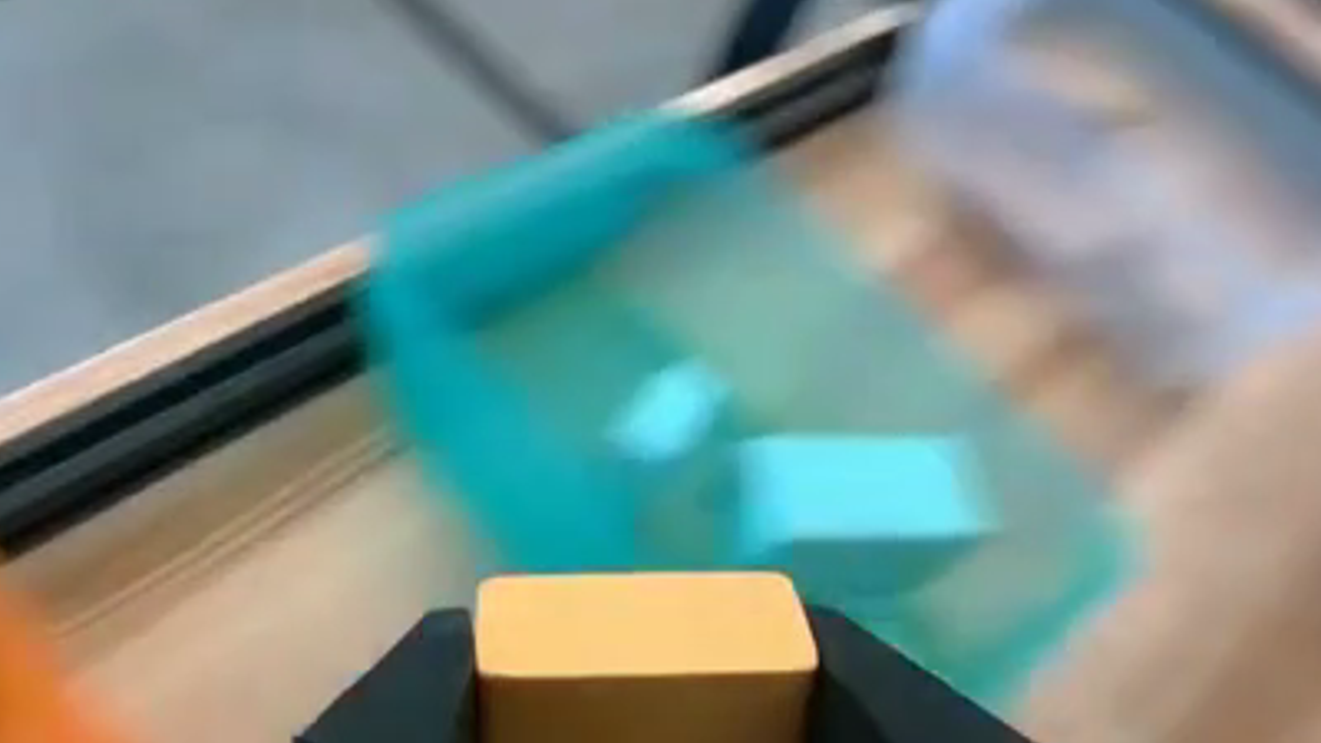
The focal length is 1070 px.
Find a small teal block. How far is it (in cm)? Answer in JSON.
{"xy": [863, 510], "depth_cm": 26.1}
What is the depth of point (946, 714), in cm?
8.1
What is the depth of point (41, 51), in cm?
150.8
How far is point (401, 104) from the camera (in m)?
1.636
